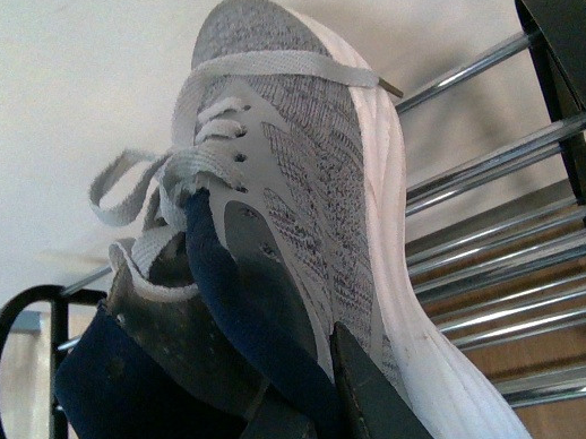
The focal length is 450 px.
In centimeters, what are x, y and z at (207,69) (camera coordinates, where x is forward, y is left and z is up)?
(16.3, 3.1, 5.4)

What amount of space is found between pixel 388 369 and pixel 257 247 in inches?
2.16

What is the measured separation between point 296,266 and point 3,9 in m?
0.22

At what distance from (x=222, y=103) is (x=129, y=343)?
84 millimetres

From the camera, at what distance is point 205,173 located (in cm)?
10.7

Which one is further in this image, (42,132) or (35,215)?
(35,215)

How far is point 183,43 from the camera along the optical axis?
26.1 cm

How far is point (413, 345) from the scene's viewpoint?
129 millimetres

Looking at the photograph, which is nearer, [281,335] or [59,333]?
[281,335]

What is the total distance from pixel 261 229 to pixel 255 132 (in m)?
0.05

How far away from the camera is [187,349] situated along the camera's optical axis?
0.10m

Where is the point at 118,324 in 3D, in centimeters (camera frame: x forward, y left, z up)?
(10.3, 4.0, -2.4)

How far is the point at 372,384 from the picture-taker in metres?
0.07

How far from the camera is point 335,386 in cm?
8.3

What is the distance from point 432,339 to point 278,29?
0.445 ft

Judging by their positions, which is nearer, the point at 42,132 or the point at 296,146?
the point at 296,146

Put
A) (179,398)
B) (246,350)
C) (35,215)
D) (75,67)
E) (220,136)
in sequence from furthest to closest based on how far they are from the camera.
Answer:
1. (35,215)
2. (75,67)
3. (220,136)
4. (179,398)
5. (246,350)

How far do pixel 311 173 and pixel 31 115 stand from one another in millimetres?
232

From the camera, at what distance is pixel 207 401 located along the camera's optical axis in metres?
0.10

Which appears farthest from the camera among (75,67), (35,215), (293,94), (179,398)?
(35,215)

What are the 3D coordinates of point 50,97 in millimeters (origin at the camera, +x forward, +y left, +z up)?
(277, 150, 75)

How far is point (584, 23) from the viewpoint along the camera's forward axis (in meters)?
0.17

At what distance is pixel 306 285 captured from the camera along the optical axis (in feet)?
0.34
